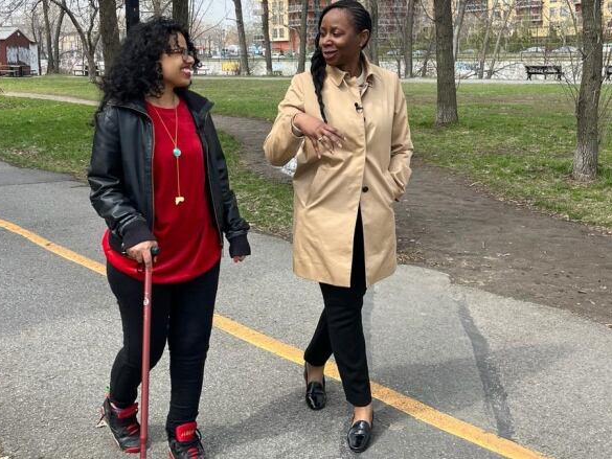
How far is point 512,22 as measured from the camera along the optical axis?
67.1 metres

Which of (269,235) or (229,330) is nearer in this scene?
(229,330)

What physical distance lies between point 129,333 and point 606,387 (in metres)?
2.44

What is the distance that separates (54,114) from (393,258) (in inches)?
755

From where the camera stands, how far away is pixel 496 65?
6140 centimetres

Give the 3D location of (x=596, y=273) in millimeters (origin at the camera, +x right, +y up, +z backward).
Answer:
(2302, -348, -6124)

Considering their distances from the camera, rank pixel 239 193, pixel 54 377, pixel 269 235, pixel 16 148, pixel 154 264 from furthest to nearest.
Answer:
pixel 16 148 > pixel 239 193 > pixel 269 235 > pixel 54 377 > pixel 154 264

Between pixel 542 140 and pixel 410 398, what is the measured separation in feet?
35.6

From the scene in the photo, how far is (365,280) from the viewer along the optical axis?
340cm

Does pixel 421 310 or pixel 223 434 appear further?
pixel 421 310

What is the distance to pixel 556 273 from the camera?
6148 mm

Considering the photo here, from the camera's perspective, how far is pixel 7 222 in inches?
326

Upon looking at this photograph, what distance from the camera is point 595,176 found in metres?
10.0

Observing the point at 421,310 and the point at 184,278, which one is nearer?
the point at 184,278

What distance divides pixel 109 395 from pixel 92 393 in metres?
0.62

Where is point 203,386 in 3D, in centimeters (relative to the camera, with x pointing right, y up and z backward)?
(-54, -83, -414)

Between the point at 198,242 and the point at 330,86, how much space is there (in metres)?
0.87

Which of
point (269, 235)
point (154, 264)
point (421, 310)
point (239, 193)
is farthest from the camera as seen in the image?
point (239, 193)

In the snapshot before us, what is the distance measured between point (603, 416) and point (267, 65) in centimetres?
5355

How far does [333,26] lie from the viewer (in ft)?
10.7

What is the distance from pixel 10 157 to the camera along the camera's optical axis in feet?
44.0

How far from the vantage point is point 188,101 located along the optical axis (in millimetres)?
3238

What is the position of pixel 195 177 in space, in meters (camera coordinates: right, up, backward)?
(-0.45, 0.21, -3.16)
